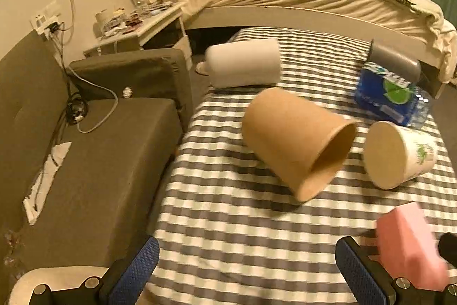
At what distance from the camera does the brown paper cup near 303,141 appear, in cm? about 15.4 centimetres
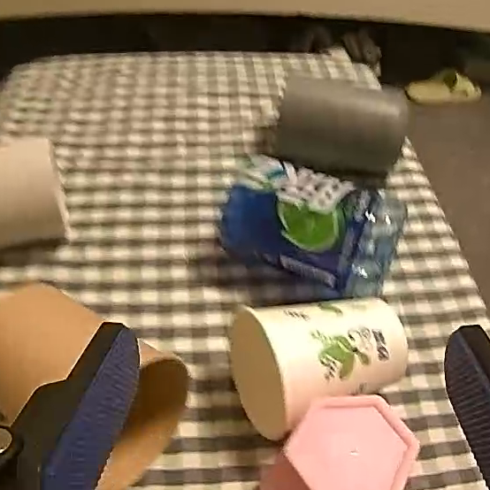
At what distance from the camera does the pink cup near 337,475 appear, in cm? about 18.0 centimetres
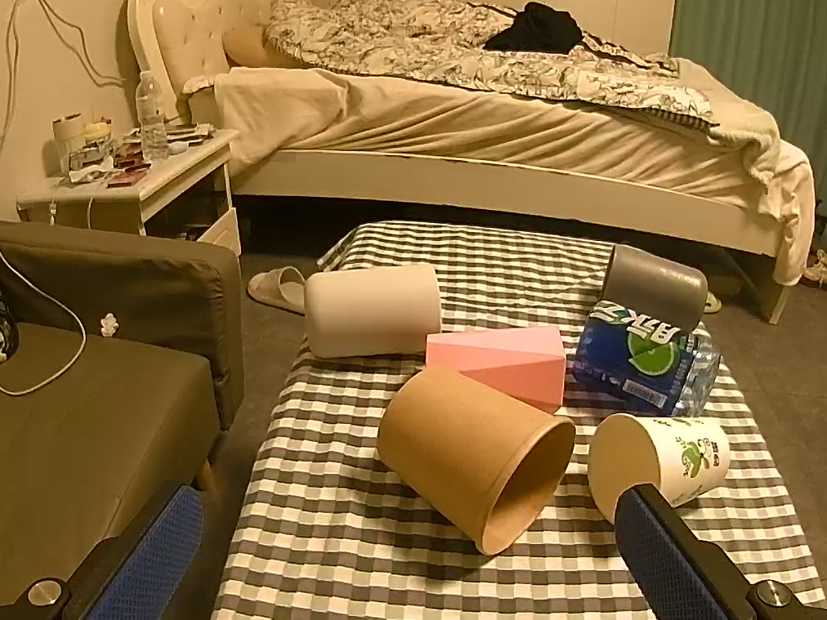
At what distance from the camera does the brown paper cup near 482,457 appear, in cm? about 23.6 centimetres
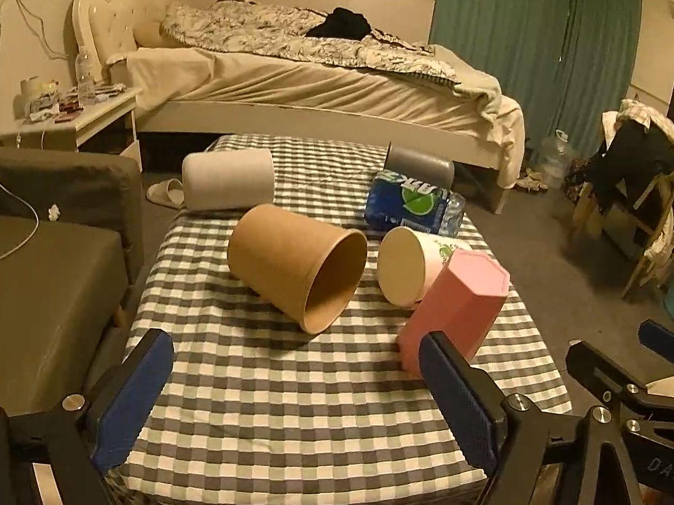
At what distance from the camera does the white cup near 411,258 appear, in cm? about 27.3 centimetres
